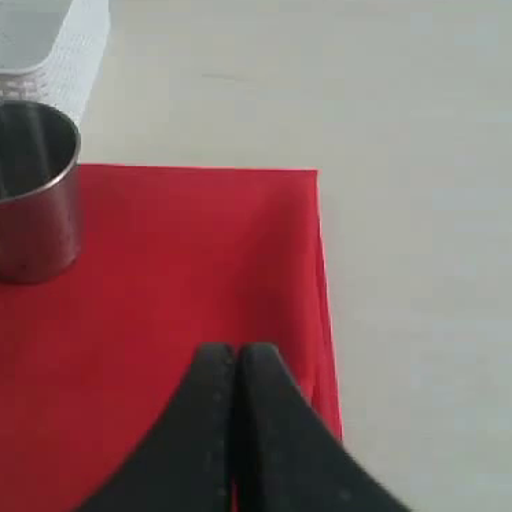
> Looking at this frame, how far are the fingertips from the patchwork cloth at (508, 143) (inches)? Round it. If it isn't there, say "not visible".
not visible
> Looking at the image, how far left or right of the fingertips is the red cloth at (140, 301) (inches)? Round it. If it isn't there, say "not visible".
left by 2 in
